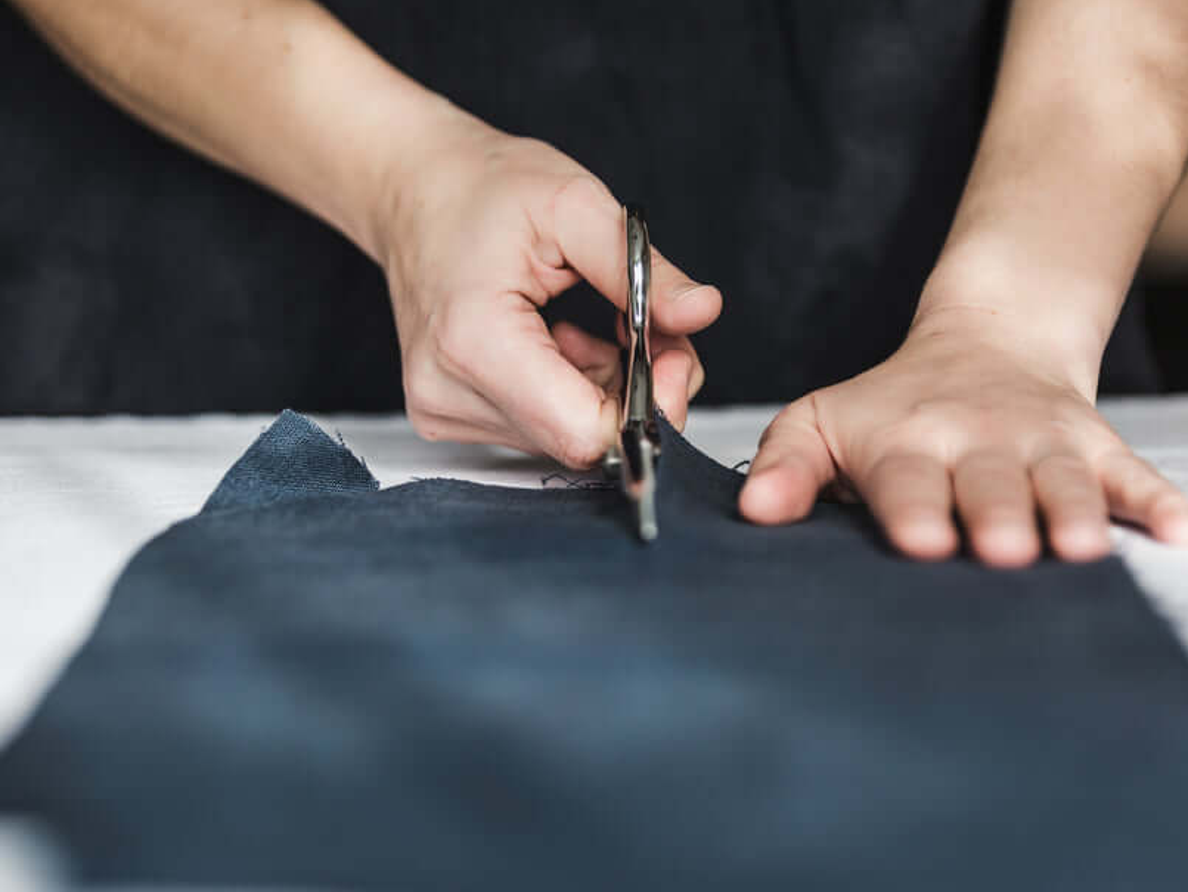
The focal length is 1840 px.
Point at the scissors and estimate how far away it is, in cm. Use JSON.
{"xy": [638, 387], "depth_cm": 77.1}
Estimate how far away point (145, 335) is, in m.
1.15
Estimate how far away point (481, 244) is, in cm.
83.9
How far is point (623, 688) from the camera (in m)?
0.56
